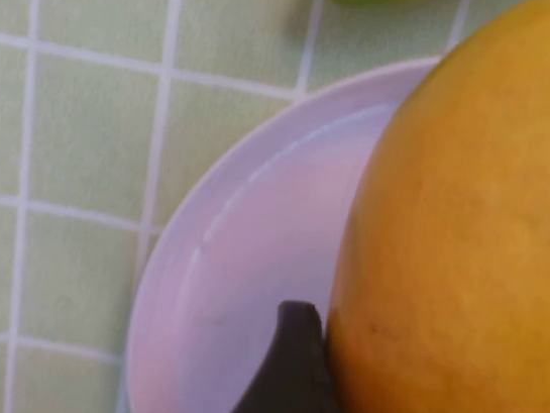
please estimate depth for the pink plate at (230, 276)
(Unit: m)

0.210 m

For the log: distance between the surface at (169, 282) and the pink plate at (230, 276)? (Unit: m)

0.021 m

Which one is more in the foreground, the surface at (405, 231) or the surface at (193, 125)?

the surface at (405, 231)

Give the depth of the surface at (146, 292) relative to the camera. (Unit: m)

0.204 m

